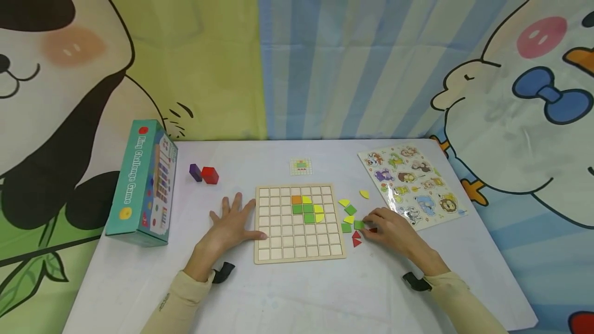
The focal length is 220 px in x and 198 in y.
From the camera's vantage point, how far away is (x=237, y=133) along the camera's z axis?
69.4 centimetres

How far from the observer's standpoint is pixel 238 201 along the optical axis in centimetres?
56.4

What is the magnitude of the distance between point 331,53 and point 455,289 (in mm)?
586

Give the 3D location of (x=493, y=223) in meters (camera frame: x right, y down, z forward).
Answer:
(0.544, 0.174, 0.609)

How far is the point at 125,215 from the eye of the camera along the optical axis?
40.3 cm

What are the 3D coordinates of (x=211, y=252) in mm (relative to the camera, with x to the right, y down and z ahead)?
(-165, 177, 407)

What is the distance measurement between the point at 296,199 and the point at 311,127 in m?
0.261

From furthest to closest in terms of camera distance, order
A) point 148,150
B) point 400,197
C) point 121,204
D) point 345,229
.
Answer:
1. point 400,197
2. point 345,229
3. point 148,150
4. point 121,204

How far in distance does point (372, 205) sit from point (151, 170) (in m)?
0.559

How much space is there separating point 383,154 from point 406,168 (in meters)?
0.085

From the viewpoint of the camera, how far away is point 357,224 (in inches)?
22.73

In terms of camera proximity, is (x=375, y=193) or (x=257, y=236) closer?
(x=257, y=236)

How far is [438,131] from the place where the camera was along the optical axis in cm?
78.0

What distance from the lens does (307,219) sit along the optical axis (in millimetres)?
570

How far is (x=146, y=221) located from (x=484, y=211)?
870mm

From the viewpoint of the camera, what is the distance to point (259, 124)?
26.04 inches

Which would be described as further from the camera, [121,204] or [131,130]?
[131,130]

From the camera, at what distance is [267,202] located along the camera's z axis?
0.589 meters

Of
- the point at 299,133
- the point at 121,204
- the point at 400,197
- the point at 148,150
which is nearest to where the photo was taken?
the point at 121,204

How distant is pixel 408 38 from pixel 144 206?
0.689 m

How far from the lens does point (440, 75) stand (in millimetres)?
578

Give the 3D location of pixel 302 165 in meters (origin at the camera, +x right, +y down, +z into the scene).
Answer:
(0.009, -0.006, 0.668)

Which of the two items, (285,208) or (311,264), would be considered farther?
(285,208)
